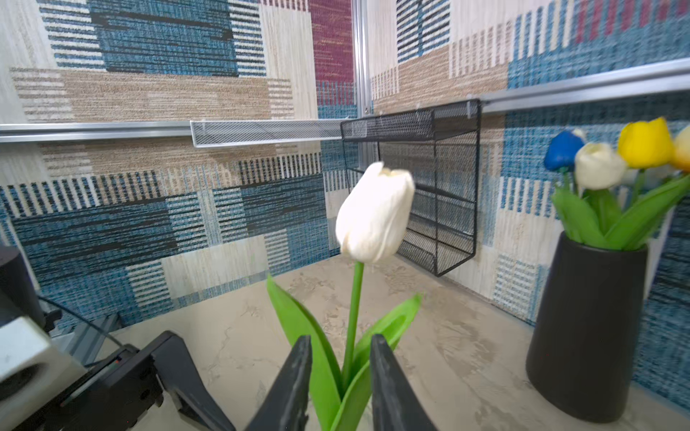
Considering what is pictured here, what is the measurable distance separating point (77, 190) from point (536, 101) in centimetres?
87.1

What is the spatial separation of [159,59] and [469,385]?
823 millimetres

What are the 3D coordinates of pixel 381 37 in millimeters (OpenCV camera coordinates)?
(112, -456, 674)

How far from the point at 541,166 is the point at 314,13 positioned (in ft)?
2.158

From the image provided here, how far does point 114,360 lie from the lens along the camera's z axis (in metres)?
0.168

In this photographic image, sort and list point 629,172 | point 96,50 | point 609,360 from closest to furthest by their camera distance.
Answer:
point 629,172 < point 609,360 < point 96,50

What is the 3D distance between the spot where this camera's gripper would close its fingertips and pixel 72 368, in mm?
176

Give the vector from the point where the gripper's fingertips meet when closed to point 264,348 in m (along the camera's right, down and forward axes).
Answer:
(-0.140, 0.185, 0.354)

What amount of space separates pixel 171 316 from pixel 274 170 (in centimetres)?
41.5

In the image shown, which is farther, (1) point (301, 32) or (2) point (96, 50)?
(1) point (301, 32)

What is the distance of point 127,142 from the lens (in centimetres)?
53.3

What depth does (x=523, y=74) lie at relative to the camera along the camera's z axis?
412mm

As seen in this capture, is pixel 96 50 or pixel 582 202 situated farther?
pixel 96 50

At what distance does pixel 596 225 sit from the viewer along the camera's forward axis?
9.98 inches

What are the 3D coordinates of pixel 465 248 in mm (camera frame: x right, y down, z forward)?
(283, 77, 553)

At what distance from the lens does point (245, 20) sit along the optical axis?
23.38 inches

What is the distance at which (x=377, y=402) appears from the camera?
0.252 ft

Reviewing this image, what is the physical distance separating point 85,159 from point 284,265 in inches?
20.36

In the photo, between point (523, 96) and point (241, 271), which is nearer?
point (523, 96)

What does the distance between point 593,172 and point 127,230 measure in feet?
2.665

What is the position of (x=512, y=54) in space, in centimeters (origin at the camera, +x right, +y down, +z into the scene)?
(29.5, -25.6, 41.8)

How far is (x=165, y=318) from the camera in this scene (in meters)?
0.553

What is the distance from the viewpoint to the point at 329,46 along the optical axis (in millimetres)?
708

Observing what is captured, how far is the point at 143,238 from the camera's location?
58.4cm

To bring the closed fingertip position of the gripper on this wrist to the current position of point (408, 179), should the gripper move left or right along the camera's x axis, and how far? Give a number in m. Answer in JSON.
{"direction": "right", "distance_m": 0.033}

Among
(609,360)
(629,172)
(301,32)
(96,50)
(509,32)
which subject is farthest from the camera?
(301,32)

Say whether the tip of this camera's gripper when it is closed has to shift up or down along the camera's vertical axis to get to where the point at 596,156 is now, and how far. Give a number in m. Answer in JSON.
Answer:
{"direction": "up", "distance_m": 0.098}
